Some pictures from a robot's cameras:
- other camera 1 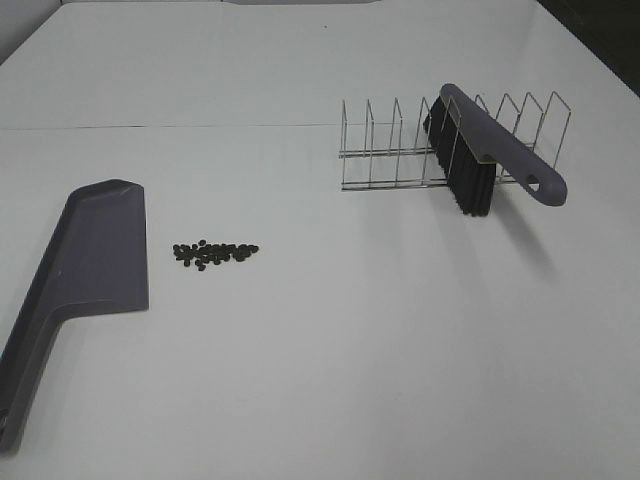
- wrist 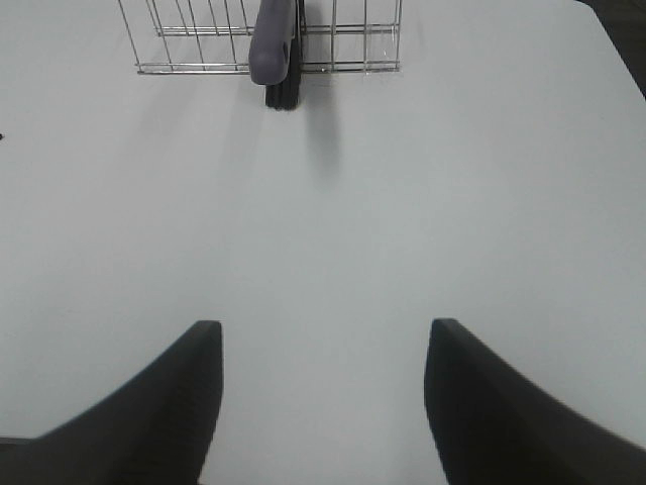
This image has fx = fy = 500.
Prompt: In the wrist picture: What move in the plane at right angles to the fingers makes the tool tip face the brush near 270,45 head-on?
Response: 3.1cm left / 6.4cm up

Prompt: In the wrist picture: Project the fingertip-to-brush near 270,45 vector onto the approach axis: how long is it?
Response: 26.8cm

